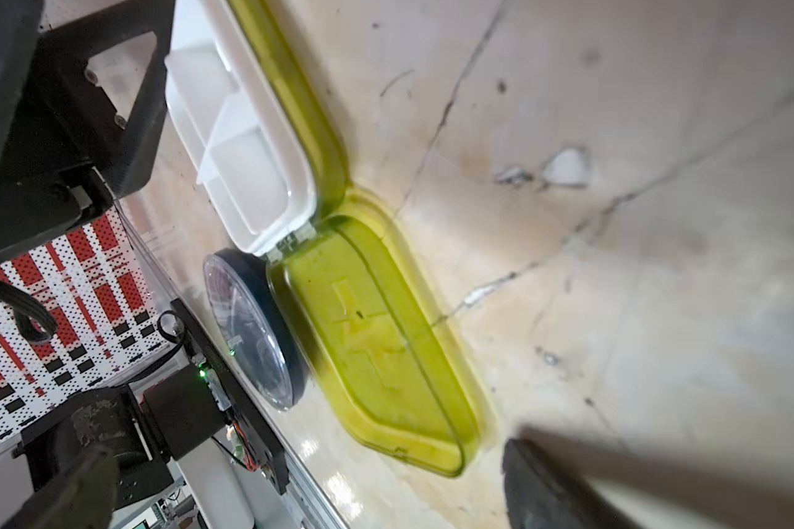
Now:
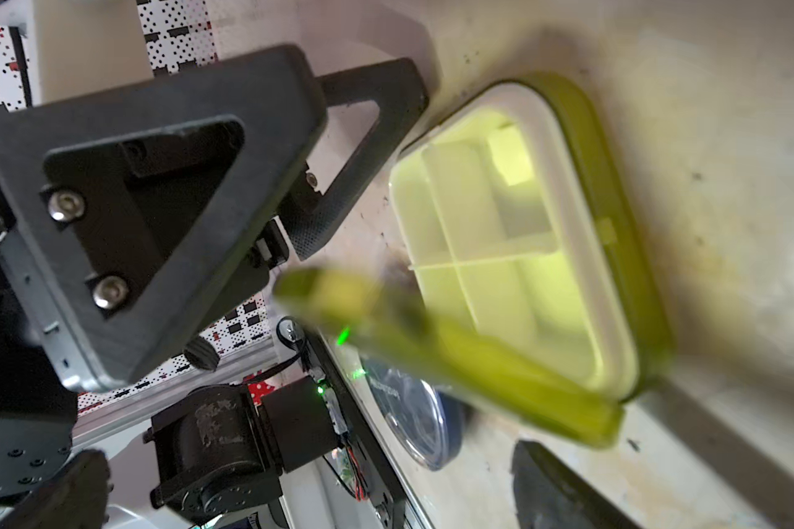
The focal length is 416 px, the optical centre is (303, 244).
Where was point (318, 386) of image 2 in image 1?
[200, 370]
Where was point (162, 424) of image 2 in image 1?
[34, 435]
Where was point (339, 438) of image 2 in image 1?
[225, 414]
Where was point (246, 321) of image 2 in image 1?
[139, 333]
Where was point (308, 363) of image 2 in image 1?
[192, 353]
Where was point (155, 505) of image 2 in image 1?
hidden
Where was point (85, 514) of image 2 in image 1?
on the gripper
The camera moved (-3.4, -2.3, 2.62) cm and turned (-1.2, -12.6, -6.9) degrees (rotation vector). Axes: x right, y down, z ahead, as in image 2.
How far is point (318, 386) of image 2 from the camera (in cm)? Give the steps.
Same point in image 1: (200, 370)
Lens distortion: small, but non-square pixels can throw off triangulation
Depth by eye ≈ 36.2 cm
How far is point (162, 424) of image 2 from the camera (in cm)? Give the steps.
Same point in image 1: (34, 435)
Lens distortion: small, but non-square pixels can throw off triangulation
Depth by eye ≈ 33.2 cm
